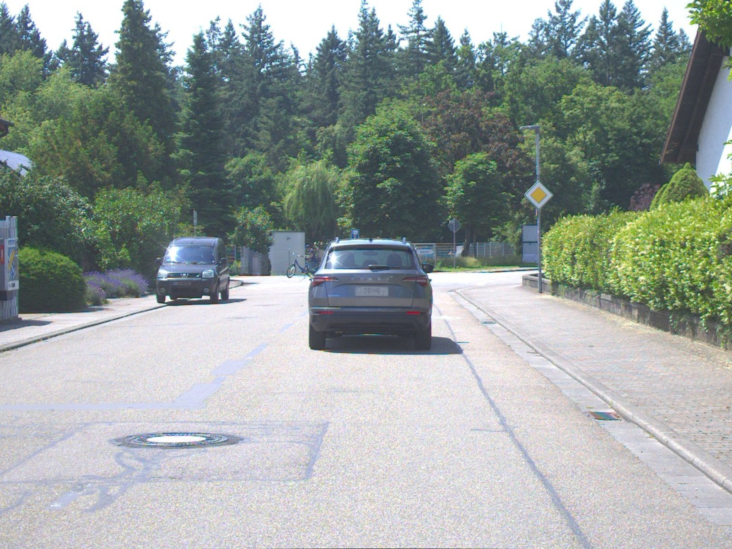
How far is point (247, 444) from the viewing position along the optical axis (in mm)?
11561

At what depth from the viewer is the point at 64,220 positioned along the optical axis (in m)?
37.8

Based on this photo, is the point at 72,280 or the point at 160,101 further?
the point at 160,101

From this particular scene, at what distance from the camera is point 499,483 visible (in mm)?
9919

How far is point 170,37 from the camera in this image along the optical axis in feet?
219

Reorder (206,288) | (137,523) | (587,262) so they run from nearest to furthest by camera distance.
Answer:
(137,523)
(587,262)
(206,288)

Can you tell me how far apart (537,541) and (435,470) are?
243 cm

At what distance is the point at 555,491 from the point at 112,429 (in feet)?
14.0

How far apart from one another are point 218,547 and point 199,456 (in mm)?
3223

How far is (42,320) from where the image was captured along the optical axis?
30.4m

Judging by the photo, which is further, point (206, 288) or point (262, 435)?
point (206, 288)

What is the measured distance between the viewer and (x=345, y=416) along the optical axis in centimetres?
1368

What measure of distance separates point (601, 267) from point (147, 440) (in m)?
22.7

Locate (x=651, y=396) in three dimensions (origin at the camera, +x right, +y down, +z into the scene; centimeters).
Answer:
(279, 119, 1535)

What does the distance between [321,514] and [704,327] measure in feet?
48.6

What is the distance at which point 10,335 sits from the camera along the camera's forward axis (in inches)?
1012

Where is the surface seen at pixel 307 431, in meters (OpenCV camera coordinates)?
(-0.47, 1.25, 12.58)

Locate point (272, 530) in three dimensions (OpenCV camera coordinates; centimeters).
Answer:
(-49, 134, 830)

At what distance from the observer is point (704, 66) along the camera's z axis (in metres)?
38.6

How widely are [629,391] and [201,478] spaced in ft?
22.8

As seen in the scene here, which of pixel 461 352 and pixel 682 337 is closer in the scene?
pixel 461 352

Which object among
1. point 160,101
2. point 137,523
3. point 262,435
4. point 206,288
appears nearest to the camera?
point 137,523

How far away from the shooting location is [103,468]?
34.0 feet
